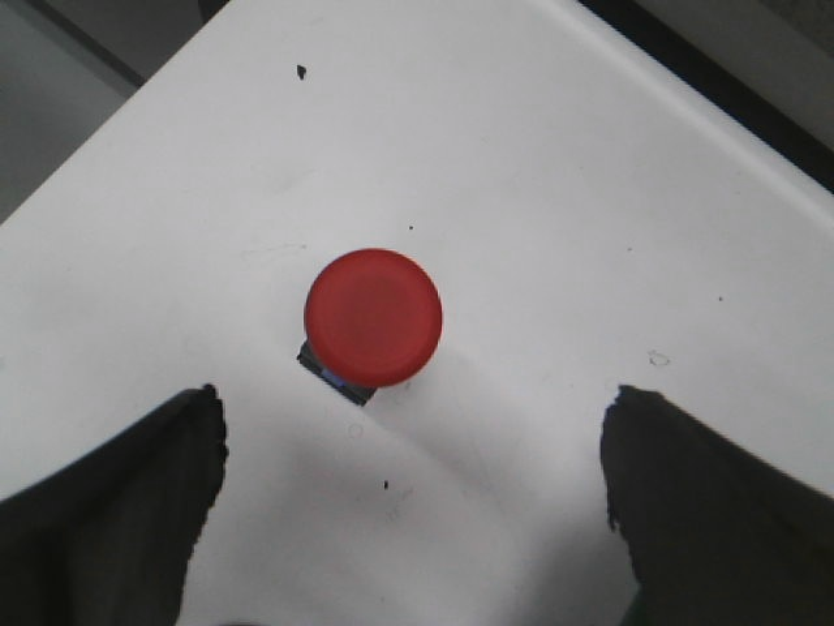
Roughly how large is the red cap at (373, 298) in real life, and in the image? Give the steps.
Physical size ~ 3.8 cm
Edges: (373, 249), (373, 386)
Size in pixels = 386 - 249 = 137 px
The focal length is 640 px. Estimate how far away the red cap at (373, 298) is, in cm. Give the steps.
Depth = focal length * physical size / size in pixels = 640 * 3.8 / 137 = 17.8 cm
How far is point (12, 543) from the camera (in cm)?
6.3
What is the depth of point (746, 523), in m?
0.075
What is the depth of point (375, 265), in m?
0.179
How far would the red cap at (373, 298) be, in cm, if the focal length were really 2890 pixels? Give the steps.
Depth = focal length * physical size / size in pixels = 2890 * 3.8 / 137 = 80.2 cm
